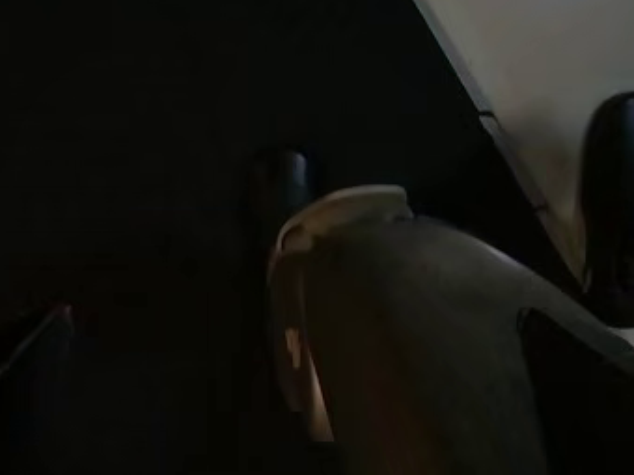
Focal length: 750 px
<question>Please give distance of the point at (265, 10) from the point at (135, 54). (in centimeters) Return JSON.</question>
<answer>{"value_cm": 10.2}</answer>
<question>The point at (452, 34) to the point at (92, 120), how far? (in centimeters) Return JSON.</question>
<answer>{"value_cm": 27.6}</answer>
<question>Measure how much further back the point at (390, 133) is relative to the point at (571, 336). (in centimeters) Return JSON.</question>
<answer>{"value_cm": 47.4}</answer>
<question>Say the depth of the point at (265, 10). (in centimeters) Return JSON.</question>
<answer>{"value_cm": 54.9}</answer>
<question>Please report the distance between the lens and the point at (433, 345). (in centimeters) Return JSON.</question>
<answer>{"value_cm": 15.3}</answer>
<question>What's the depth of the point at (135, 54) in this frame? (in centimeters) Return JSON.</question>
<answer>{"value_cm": 54.7}</answer>
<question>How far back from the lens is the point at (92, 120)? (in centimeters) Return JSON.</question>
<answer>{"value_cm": 55.1}</answer>
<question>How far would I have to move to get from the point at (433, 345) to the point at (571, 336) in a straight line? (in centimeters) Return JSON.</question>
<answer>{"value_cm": 5.5}</answer>
